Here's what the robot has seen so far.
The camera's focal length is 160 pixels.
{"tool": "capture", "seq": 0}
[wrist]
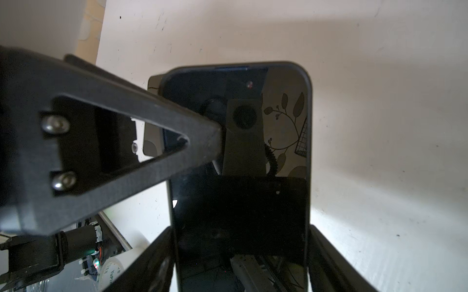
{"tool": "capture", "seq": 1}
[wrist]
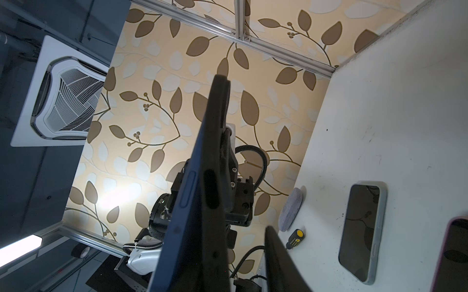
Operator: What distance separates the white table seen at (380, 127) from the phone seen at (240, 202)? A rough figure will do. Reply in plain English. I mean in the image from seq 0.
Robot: Estimated: 15 centimetres.
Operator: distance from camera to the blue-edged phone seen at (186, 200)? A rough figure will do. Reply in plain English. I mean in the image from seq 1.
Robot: Maybe 8 centimetres.
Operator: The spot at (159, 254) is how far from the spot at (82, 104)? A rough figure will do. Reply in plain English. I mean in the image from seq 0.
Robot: The distance is about 7 centimetres.
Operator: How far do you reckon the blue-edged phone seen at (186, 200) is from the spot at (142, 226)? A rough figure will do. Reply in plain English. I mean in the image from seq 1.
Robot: About 86 centimetres, straight-line.
